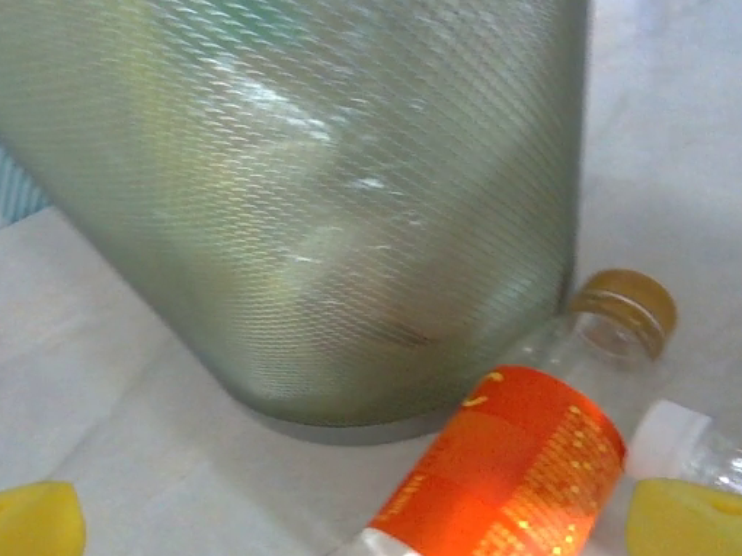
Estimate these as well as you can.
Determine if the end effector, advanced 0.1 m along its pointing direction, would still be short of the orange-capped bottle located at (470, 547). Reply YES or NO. NO
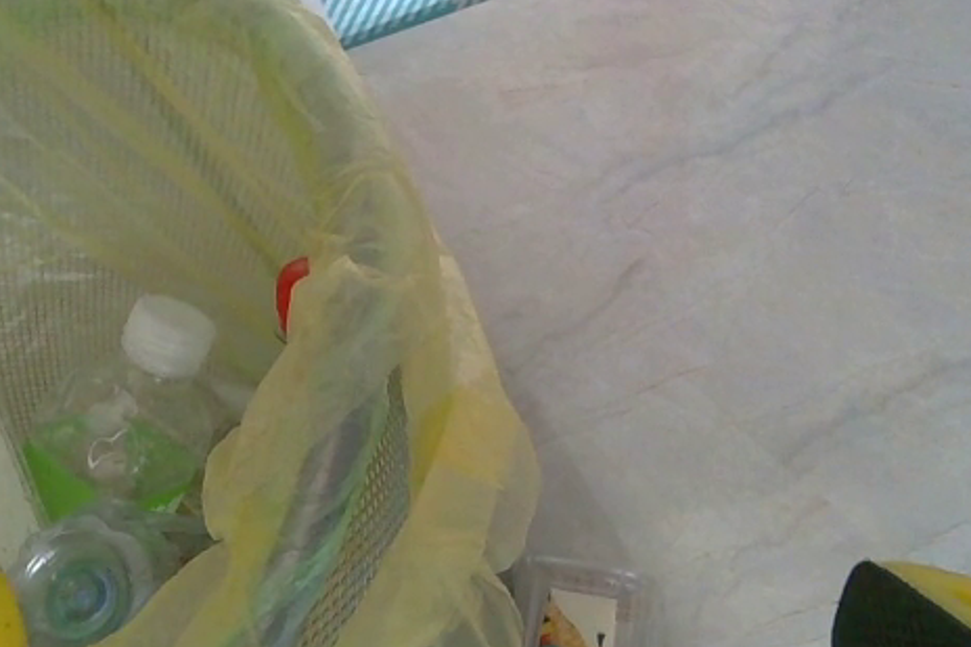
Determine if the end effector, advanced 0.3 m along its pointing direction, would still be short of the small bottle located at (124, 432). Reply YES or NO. NO
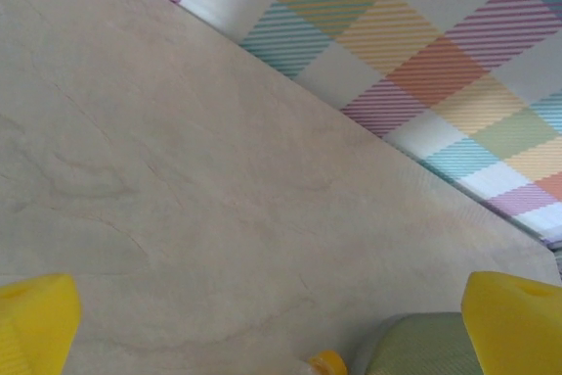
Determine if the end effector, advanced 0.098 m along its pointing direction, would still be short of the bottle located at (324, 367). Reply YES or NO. YES
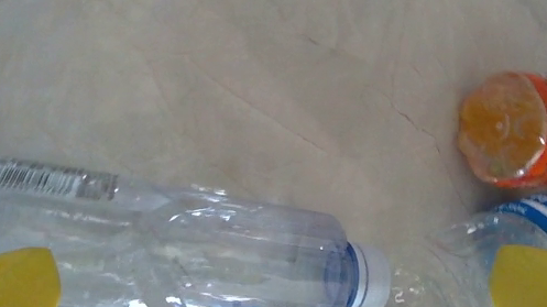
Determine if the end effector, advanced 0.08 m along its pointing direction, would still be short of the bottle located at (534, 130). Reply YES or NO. YES
